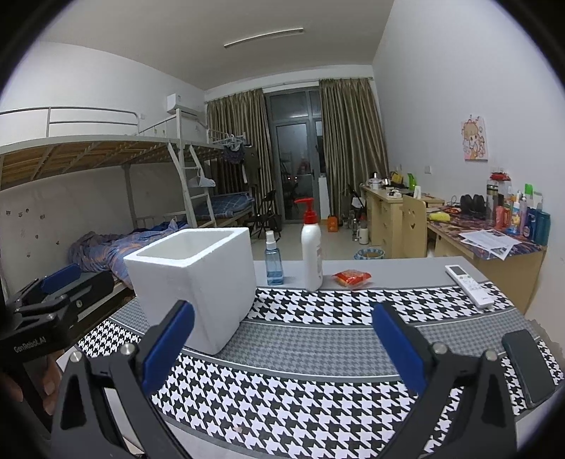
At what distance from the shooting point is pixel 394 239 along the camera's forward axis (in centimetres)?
173.8

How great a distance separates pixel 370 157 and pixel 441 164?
6.879 feet

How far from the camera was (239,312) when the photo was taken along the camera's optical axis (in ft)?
1.22

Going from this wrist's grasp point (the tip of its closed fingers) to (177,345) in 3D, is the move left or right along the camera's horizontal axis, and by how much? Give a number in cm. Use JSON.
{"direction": "left", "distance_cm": 5.0}

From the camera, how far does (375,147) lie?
3332mm

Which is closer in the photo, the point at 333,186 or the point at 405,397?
the point at 405,397

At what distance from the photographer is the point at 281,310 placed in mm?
415

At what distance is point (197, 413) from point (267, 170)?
3998 mm

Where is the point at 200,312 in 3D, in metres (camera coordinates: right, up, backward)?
(-0.112, -0.098, -0.268)

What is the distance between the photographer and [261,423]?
18.4 cm

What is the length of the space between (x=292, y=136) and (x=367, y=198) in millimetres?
1962

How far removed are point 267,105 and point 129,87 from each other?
2.61 m

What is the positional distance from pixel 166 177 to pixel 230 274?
327.0 cm

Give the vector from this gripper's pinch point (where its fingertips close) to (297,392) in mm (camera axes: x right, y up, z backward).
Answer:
(18, -158, -99)

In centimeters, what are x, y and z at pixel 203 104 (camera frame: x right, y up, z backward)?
(-167.6, 287.5, -369.2)

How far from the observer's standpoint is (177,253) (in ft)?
1.37

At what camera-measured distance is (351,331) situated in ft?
1.08

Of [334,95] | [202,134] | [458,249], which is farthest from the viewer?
[202,134]

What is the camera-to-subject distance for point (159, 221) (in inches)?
95.66

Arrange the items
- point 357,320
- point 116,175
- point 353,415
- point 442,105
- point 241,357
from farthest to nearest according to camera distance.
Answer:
point 116,175
point 442,105
point 357,320
point 241,357
point 353,415

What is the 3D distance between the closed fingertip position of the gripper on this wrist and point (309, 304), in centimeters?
31.5

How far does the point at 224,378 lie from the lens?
0.838ft

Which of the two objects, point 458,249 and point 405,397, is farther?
point 458,249

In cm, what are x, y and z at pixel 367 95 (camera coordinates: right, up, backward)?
(153.1, 264.9, -307.6)

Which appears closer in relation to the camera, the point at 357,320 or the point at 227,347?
the point at 227,347

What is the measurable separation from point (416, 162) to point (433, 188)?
0.53 metres

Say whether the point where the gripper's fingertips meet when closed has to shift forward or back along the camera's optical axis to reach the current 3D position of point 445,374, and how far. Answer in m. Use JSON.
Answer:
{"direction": "back", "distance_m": 0.081}
